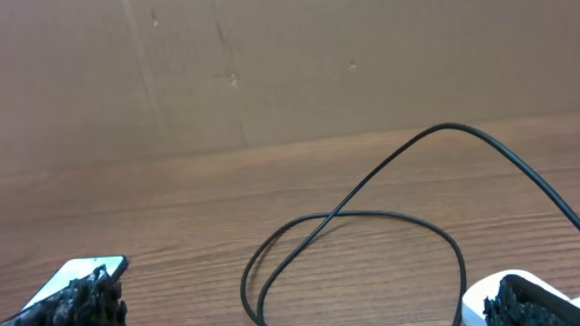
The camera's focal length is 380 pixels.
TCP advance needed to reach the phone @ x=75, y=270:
0.244 metres.
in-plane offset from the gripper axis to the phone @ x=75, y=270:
Left 0.256 metres, then down 0.213 metres.
